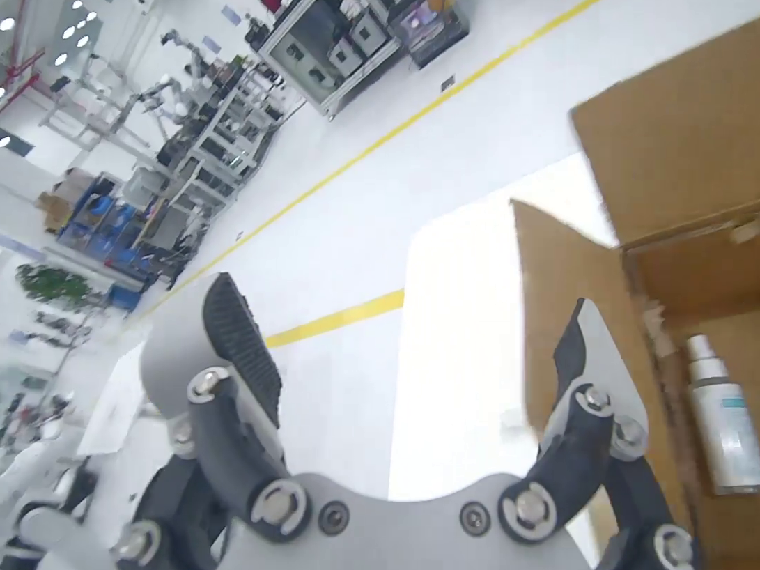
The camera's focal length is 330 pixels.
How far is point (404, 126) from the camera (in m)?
2.344
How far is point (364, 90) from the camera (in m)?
3.221
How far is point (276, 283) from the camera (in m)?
2.454
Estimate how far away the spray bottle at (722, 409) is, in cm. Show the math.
Actual size ≈ 14.2 cm
Endpoints: (702, 334), (744, 493)
Size in the image = √((744 - 702)² + (493 - 334)²) = 164 px
Distance from the camera = focal length × actual size / size in the image = 330 × 14.2 / 164 = 28.6 cm
